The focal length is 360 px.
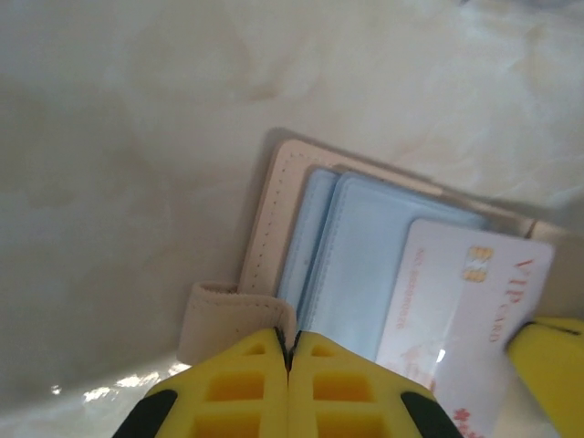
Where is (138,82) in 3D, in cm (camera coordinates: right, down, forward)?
(-3.5, -3.3, 8.3)

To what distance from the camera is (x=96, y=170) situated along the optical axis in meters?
0.08

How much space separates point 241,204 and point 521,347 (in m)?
0.11

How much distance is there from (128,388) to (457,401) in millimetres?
108

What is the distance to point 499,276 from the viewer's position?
0.12 meters

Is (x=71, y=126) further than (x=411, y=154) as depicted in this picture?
No

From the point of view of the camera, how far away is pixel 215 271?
0.323ft

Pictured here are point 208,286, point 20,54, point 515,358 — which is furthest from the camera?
point 515,358

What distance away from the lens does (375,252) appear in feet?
0.35

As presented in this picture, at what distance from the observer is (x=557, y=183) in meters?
0.14

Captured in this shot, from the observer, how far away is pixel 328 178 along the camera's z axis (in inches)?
4.03

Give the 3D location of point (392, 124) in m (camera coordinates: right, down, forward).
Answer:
(0.033, -0.030, 0.110)

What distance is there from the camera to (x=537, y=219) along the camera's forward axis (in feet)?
0.47

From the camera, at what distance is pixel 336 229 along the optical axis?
0.10 metres

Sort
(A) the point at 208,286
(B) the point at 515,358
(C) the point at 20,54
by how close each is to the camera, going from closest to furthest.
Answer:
(C) the point at 20,54, (A) the point at 208,286, (B) the point at 515,358

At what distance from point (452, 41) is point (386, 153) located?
0.04 metres

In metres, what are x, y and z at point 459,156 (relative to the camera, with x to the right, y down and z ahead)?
(0.059, -0.022, 0.122)

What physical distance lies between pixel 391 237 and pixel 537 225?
0.07 m

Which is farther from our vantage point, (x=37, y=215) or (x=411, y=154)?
(x=411, y=154)

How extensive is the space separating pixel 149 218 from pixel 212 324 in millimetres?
32

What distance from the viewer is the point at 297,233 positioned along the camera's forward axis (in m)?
0.10

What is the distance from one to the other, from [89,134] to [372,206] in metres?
0.07

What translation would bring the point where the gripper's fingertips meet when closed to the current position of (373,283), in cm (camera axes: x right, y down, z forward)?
(2.6, -1.6, 1.5)

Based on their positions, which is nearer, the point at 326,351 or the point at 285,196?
the point at 326,351

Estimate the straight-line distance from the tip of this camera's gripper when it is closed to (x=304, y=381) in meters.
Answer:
0.03

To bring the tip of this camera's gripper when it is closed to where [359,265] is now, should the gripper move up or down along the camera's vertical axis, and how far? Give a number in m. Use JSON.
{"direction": "up", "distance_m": 0.021}

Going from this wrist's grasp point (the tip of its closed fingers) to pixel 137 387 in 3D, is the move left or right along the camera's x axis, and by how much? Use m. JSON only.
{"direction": "left", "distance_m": 0.041}
